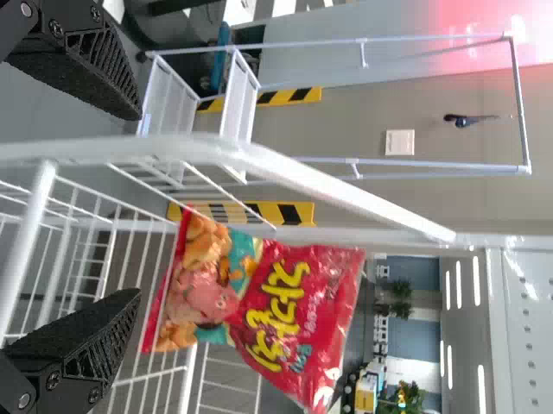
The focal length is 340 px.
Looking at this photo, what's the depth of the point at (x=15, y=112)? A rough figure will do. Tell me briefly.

I'd estimate 4 ft.

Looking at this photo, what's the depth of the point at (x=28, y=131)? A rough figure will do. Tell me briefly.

I'd estimate 4 ft.

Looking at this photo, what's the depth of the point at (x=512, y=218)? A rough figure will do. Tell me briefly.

I'd estimate 4 ft.

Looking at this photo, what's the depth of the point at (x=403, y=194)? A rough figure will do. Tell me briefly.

I'd estimate 5 ft.

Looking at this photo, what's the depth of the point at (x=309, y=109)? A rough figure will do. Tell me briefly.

I'd estimate 6 ft.

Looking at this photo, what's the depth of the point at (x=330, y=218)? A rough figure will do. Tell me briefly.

I'd estimate 5 ft.

